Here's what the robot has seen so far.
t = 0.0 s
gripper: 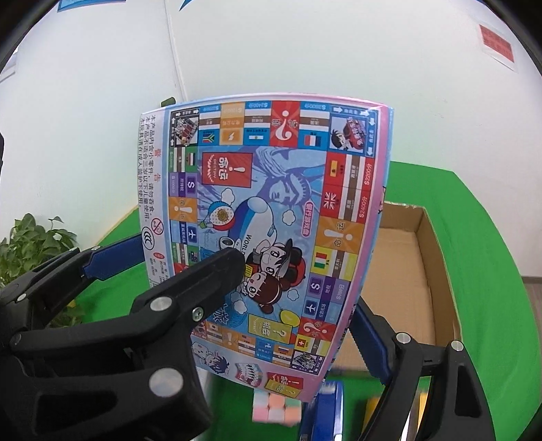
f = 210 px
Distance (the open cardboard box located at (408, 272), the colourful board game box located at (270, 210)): 15 in
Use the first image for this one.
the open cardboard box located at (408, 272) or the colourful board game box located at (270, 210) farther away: the open cardboard box
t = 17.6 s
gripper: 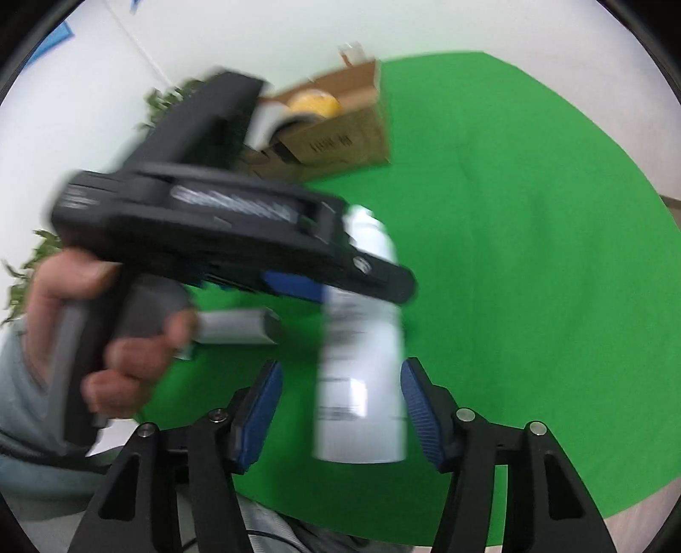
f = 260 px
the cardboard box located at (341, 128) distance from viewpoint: 9 in
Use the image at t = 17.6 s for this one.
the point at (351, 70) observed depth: 16 in
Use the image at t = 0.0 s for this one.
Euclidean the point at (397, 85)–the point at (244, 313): 34 in
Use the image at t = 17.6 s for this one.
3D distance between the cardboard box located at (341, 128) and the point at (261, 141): 4 in
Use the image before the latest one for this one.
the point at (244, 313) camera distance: 5 in
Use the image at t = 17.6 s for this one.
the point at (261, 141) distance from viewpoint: 10 in
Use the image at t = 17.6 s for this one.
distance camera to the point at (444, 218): 8 in
